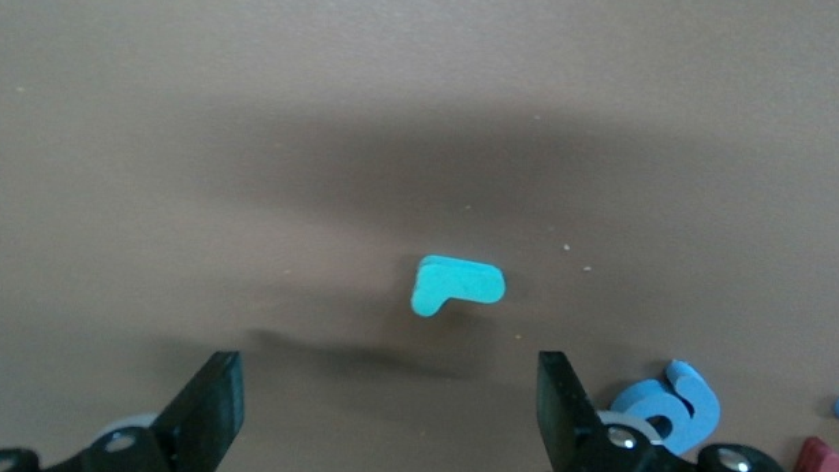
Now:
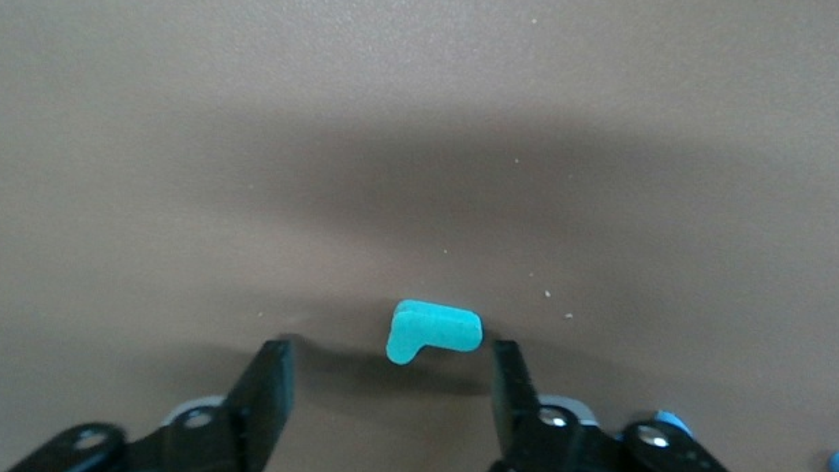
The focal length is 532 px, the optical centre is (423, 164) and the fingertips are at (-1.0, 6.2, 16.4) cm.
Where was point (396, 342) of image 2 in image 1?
[421, 295]
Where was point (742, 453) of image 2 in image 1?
[752, 400]
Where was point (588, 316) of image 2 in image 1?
[605, 271]
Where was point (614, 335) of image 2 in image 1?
[630, 290]
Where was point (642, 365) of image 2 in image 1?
[657, 318]
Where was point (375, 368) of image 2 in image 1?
[401, 320]
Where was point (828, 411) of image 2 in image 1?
[831, 358]
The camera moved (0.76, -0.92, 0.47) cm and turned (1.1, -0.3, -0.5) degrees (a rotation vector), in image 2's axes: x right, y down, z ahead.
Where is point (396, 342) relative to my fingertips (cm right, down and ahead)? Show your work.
Match in image 1: (421, 295)
Lens distortion: small
Corrected for the turn = (421, 295) rotated by (-1.1, 0.3, 0.5) degrees = (423, 306)
Parallax in y = 306 − 342 = -36 px
Pixels from centre = 306 − 164 = 142 px
Depth = (focal length × move down − pixels from centre × move ahead) ÷ parallax = (532 × (-0.92) − 142 × 0.47) ÷ (-36) = (-489.44 − 66.74) ÷ (-36) = -556.18 ÷ (-36) = 15.4 cm
Right of the camera = (x − centre x) × depth ÷ focal length = (396 − 423) × 15.4 ÷ 532 = -0.8 cm
Down from the camera = (y − centre y) × depth ÷ focal length = (342 − 164) × 15.4 ÷ 532 = 5.2 cm
Offset = (right, down, depth) − fingertips = (-0.8, 5.2, 15.4) − (-1.0, 6.2, 16.4) = (0.2, -1.0, -1.0) cm
Between the fingers? maybe
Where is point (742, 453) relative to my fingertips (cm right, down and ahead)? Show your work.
Match in image 1: (752, 400)
Lens distortion: small
Corrected for the turn = (752, 400) rotated by (-1.1, 0.3, 0.5) degrees = (757, 416)
Parallax in y = 416 − 453 = -37 px
Pixels from centre = 416 − 164 = 252 px
Depth = (focal length × move down − pixels from centre × move ahead) ÷ parallax = (532 × (-0.92) − 252 × 0.47) ÷ (-37) = (-489.44 − 118.44) ÷ (-37) = -607.88 ÷ (-37) = 16.4 cm
Right of the camera ≈ 10.0 cm
Down from the camera ≈ 9.0 cm
Offset = (right, down, depth) − fingertips = (10.0, 9.0, 16.4) − (-1.0, 6.2, 16.4) = (11.0, 2.8, 0.0) cm
Between the fingers? no
